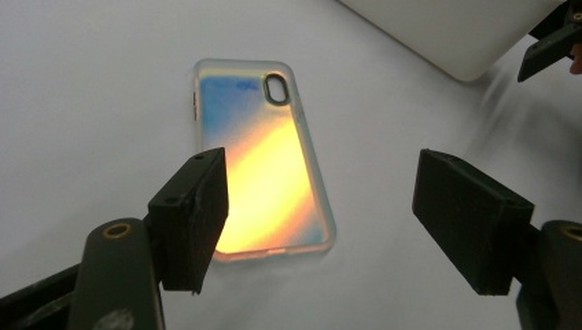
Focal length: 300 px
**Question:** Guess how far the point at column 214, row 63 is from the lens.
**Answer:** About 23 cm.

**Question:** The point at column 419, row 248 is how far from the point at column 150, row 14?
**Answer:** About 27 cm.

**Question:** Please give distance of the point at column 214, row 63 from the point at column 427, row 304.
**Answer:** About 22 cm.

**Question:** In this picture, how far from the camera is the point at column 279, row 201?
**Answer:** About 18 cm.

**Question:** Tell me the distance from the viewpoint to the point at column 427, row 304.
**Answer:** About 17 cm.

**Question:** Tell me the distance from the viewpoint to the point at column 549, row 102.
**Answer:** About 32 cm.

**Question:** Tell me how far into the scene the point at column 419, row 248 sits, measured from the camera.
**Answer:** About 19 cm.

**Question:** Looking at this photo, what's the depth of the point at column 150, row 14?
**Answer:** About 24 cm.

